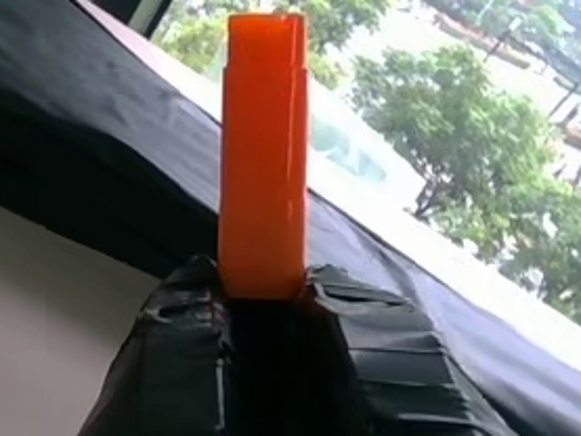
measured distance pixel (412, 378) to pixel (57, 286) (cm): 23.6
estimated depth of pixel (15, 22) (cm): 35.1
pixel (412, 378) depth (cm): 7.0
